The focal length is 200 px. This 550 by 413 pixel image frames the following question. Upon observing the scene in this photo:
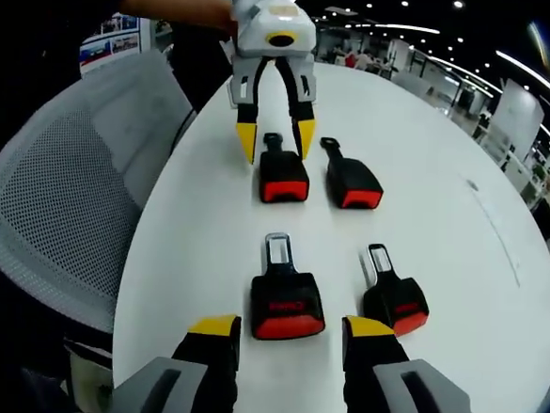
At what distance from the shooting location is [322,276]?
162 mm

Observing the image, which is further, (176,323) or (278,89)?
(278,89)

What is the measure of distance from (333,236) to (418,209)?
0.146 m

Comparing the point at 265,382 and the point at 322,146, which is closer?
the point at 265,382

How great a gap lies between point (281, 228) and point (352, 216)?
80 millimetres

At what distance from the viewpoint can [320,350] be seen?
0.391 feet

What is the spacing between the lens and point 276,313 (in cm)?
11.5

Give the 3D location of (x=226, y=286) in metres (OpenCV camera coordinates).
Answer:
(-0.041, 0.066, 0.153)

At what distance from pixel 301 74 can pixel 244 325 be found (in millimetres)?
255

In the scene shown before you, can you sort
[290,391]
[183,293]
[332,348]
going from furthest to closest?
[183,293] > [332,348] > [290,391]

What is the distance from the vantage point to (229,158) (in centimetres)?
27.4

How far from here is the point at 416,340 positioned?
0.115 meters

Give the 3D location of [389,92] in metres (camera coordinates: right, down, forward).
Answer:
(0.557, -0.583, 0.757)

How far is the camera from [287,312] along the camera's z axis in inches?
4.55

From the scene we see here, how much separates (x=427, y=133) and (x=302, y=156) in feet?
1.634

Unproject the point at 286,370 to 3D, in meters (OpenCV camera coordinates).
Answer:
(0.007, 0.118, 0.109)

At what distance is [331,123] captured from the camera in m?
0.374

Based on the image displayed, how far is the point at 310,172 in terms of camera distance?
10.11 inches

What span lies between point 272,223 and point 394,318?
0.142 m

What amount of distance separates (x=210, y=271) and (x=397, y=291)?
0.157 m

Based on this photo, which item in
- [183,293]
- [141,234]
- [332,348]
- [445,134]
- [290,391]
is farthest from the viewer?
[445,134]

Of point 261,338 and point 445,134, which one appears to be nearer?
point 261,338

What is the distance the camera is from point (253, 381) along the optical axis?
0.334ft
